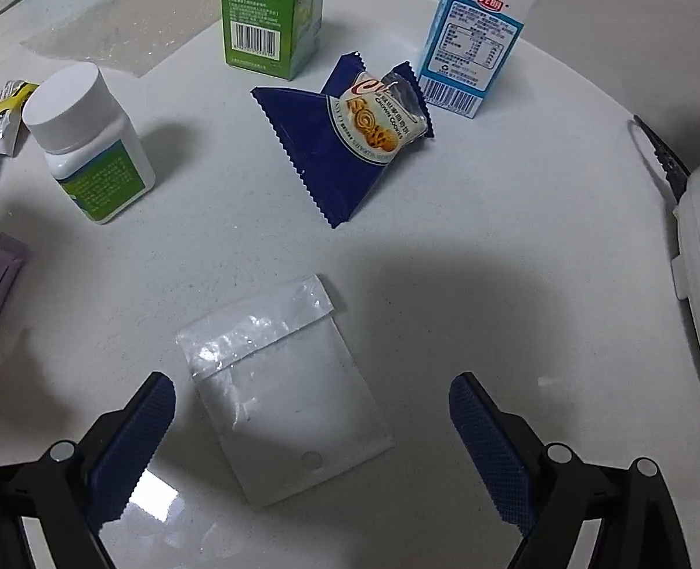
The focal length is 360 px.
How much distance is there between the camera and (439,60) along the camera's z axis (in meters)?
0.166

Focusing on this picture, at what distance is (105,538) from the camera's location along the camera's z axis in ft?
0.306

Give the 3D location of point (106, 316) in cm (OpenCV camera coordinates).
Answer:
(-10.3, 1.4, 12.7)

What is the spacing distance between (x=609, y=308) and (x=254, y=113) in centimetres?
23.0

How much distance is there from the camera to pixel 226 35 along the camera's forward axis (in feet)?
0.540

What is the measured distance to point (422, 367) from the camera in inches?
5.57

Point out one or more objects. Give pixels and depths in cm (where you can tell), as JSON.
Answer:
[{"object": "flat clear-white pouch", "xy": [289, 396]}, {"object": "open green box", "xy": [271, 19], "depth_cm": 14.8}, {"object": "blue cookie wrapper", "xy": [353, 134], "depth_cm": 13.6}, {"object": "milk carton", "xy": [474, 30], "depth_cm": 14.3}]

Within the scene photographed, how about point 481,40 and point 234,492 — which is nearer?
point 234,492

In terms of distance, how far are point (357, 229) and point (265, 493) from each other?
0.382 feet

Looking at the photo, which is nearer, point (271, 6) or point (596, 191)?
point (271, 6)

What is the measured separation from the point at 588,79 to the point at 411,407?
1.195ft

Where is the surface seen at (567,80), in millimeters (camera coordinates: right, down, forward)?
(212, -189, 252)

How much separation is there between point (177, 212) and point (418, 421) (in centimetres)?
13.8

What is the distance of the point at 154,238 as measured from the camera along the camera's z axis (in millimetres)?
142

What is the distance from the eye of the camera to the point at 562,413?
143mm

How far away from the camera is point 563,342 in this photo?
15.6 cm

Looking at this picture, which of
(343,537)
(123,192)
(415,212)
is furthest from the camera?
(415,212)

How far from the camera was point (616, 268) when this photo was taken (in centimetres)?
18.0
